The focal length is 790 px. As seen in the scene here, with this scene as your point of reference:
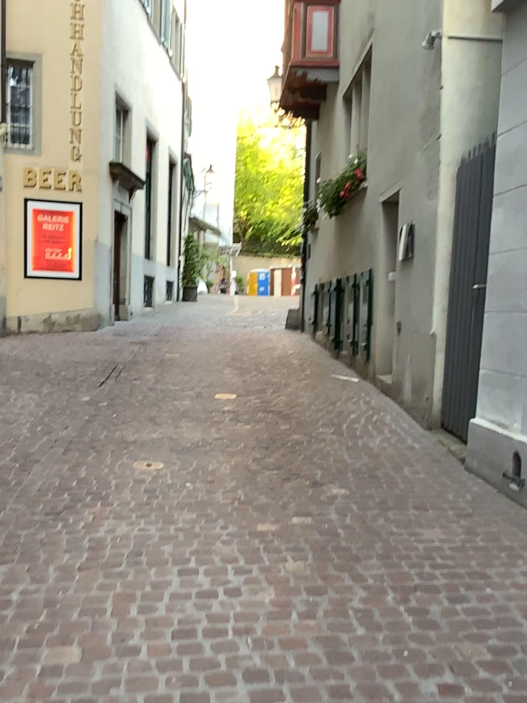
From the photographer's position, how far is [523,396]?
14.4 ft

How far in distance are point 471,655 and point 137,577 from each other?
1.34 metres

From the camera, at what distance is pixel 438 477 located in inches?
189

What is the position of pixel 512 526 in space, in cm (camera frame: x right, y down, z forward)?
(122, 86, 389)

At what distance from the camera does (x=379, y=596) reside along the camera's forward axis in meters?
3.01

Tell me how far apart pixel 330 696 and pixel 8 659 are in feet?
3.45

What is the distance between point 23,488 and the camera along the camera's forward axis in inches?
171

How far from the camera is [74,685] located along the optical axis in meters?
2.34

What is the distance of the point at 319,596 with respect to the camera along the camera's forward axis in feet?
9.86

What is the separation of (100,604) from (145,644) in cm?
39

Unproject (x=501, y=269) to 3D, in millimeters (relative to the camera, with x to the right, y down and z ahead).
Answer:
(1399, -478, 4729)

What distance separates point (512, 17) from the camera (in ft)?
15.2

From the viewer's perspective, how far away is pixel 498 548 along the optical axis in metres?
3.56

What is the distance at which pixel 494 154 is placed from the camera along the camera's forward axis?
191 inches

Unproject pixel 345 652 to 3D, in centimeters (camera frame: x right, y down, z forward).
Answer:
(27, 99, 257)
